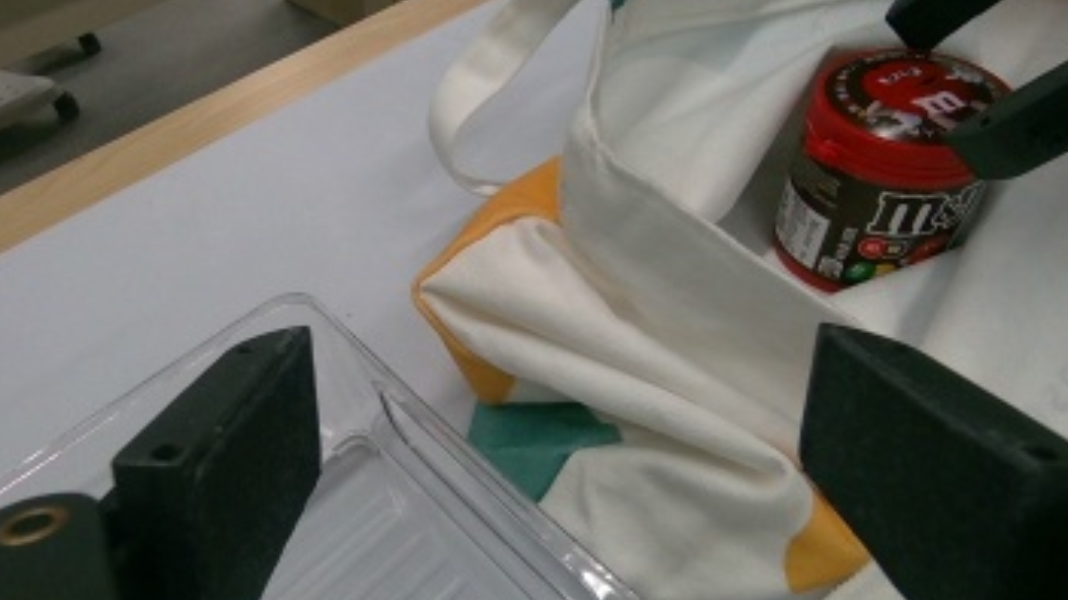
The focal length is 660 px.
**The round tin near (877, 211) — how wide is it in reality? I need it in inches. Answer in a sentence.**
For the round tin near (877, 211), the width is 2.6in.

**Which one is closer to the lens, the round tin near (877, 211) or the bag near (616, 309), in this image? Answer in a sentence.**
Comparing the round tin near (877, 211) with the bag near (616, 309), the nearer to the camera is the bag.

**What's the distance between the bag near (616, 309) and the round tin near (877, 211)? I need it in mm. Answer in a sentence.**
The estimated distance from the round tin near (877, 211) to the bag near (616, 309) is 113mm.

